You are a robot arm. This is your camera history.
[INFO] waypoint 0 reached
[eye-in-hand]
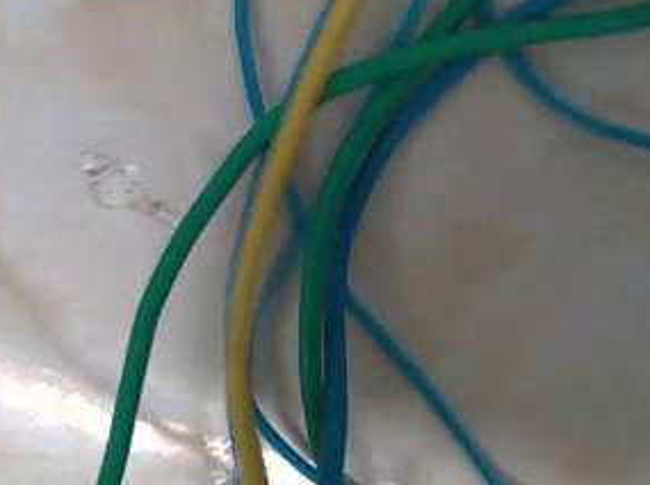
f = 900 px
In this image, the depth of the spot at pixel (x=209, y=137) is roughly 12.3 cm.
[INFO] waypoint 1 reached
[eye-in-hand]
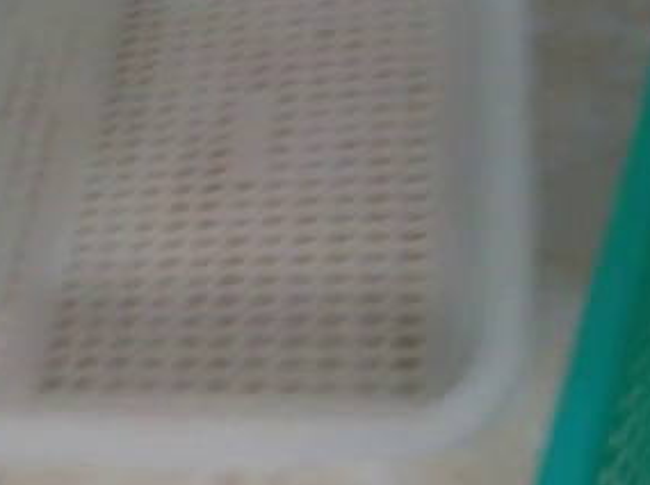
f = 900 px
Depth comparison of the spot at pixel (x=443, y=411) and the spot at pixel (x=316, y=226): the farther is the spot at pixel (x=316, y=226).
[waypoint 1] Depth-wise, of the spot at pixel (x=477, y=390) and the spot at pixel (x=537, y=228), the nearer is the spot at pixel (x=477, y=390).
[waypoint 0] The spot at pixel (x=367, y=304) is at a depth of 12.5 cm.
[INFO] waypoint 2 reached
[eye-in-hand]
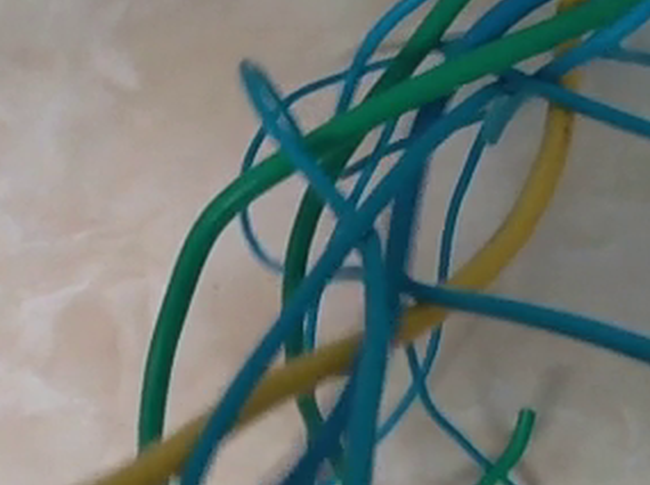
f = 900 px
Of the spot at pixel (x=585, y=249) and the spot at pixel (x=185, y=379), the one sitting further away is the spot at pixel (x=185, y=379).
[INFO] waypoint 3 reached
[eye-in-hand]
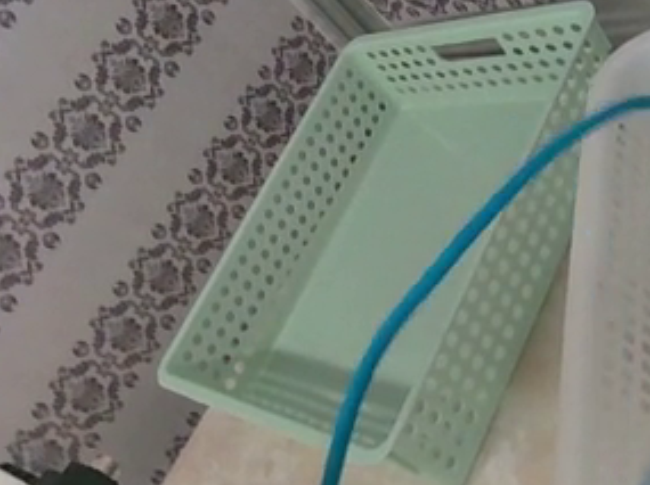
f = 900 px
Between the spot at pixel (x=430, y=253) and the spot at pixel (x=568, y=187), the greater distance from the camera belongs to the spot at pixel (x=430, y=253).
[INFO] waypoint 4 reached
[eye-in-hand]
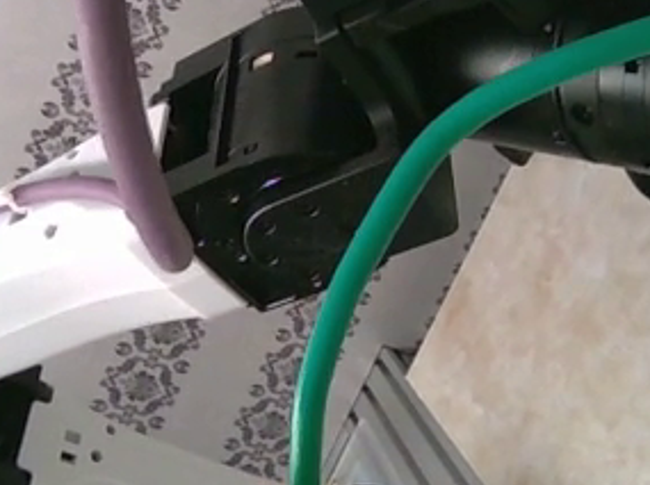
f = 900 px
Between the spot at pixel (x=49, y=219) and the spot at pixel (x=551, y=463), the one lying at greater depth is the spot at pixel (x=551, y=463).
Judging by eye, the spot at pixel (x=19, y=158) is 72.3 cm from the camera.
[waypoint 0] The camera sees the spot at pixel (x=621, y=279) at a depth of 12.1 cm.
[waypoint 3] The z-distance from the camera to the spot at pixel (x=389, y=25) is 86.3 cm.
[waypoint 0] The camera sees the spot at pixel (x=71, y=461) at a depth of 13.5 cm.
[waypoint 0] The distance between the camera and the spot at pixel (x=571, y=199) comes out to 11.9 cm.
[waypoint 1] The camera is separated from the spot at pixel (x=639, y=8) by 41.3 cm.
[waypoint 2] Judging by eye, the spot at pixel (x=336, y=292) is 18.9 cm from the camera.
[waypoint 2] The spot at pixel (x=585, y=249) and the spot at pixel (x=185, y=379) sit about 9.0 cm from each other.
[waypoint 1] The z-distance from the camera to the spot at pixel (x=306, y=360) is 37.0 cm.
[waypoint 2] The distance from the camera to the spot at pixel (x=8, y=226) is 22.6 cm.
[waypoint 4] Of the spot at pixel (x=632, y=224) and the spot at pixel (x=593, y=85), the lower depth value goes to the spot at pixel (x=593, y=85).
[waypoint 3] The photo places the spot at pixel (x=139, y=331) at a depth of 78.2 cm.
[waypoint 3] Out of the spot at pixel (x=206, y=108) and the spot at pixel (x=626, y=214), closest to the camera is the spot at pixel (x=626, y=214).
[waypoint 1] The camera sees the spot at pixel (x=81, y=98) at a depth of 45.7 cm.
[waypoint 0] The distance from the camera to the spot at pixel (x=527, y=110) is 11.7 cm.
